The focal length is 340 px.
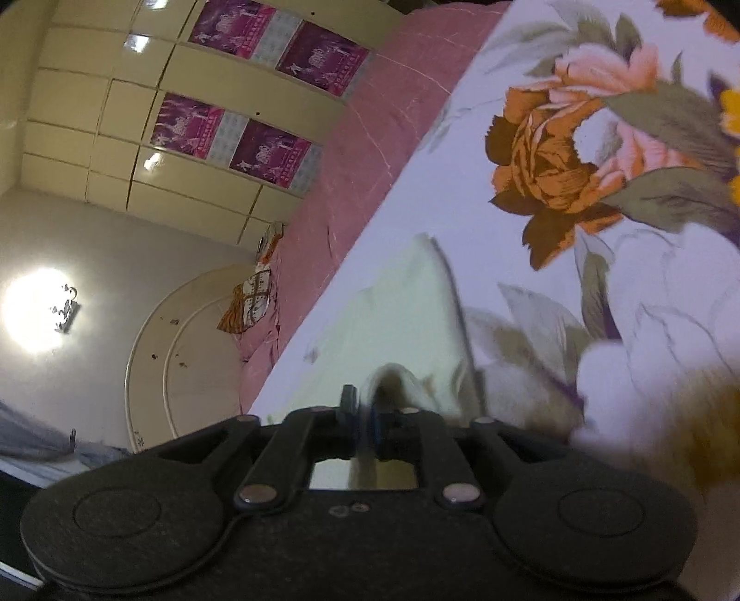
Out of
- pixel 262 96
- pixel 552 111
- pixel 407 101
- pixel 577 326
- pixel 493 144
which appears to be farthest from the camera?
pixel 262 96

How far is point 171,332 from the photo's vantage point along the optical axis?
5.396ft

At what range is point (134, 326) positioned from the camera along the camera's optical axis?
5.165ft

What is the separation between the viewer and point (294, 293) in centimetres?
144.8

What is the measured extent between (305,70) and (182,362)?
1843 millimetres

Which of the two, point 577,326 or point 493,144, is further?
point 493,144

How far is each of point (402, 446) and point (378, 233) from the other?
183mm

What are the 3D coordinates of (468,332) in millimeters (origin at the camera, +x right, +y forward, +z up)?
(46, 150, -7)

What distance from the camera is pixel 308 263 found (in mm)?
1391

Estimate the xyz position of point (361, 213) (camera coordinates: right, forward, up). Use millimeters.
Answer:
(-10, 945, 290)

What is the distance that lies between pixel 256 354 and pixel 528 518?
1.633 meters

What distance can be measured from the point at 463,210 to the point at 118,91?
2.494 metres

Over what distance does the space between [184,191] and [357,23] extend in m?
1.614

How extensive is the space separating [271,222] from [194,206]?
0.591 m

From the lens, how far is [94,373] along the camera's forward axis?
4.207ft

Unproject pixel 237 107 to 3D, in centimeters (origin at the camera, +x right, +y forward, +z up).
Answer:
(-80.1, 177.1, 131.8)

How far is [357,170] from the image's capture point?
42.25 inches

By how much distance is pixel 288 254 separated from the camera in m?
1.750

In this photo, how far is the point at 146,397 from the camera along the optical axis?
134.0cm

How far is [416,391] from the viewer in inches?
5.72

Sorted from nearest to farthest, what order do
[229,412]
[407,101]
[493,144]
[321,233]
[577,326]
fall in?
[577,326] → [493,144] → [407,101] → [321,233] → [229,412]

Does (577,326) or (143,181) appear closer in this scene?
(577,326)

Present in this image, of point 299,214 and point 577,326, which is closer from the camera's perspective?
point 577,326
